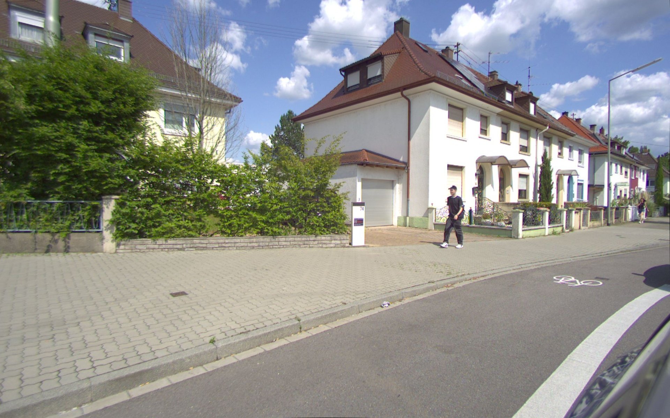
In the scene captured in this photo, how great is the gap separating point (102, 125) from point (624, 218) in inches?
1131

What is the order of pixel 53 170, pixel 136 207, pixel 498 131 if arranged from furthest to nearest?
pixel 498 131 > pixel 136 207 > pixel 53 170

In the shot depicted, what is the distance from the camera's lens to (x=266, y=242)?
8568mm

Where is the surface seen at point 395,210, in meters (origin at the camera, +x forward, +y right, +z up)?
(16.72, 3.13, -0.27)

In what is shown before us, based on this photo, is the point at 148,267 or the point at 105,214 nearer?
the point at 148,267

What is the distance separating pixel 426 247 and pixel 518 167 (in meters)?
14.8

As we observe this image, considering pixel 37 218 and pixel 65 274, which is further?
pixel 37 218

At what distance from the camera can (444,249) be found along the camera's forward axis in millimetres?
9570

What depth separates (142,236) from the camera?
322 inches

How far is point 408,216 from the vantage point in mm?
16131

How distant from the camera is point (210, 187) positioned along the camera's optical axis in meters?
8.46

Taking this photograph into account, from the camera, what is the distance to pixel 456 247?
982 cm

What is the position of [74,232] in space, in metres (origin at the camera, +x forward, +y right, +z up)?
(7.79, -5.76, -0.58)

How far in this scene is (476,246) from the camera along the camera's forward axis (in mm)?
10201

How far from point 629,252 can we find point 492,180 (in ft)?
29.2

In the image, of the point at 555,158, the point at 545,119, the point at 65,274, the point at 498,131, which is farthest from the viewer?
the point at 555,158

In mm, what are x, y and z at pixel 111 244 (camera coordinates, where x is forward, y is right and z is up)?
(7776, -4919, -853)

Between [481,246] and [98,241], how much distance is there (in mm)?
9940

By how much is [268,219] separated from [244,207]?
2.17 ft

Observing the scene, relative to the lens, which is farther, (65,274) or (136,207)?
(136,207)

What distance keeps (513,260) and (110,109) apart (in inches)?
391

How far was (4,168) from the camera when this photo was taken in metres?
8.10

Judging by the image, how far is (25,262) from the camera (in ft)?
21.8
